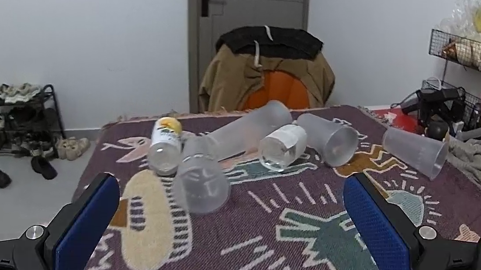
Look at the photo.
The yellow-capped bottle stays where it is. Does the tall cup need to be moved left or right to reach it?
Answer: Left.
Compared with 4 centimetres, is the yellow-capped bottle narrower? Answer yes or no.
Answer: No.
